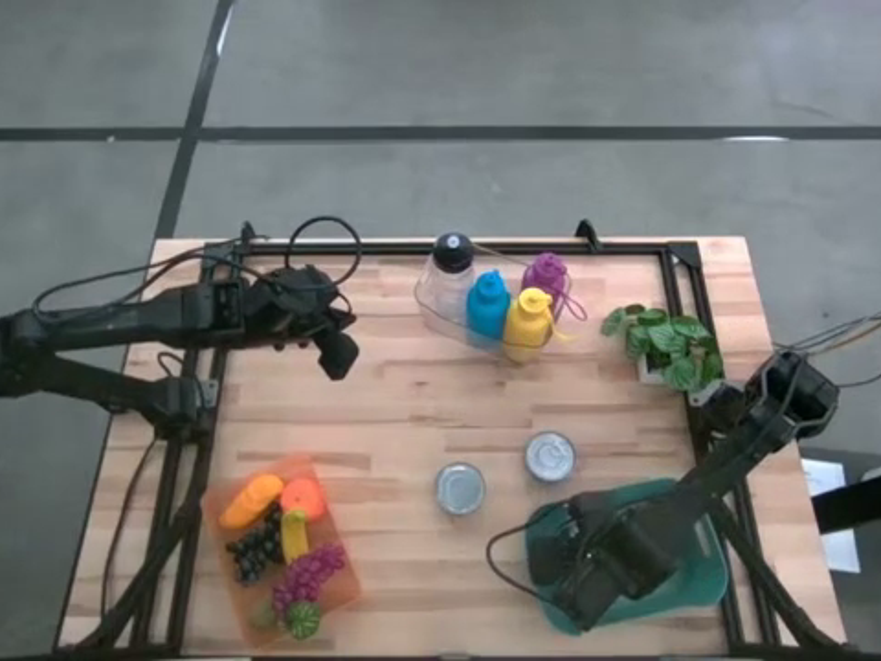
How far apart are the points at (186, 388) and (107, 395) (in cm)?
12.6
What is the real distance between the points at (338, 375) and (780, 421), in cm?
53.3
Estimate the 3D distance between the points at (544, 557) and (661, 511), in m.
0.21
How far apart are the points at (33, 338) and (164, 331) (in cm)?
13.9
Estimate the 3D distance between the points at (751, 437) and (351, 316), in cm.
55.3
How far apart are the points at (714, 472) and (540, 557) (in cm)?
27.3
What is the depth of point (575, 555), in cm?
80.0
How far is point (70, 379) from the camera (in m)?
0.77
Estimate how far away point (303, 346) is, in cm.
82.8
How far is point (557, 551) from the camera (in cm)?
79.4
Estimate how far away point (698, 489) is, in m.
0.63
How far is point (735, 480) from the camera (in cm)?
62.0
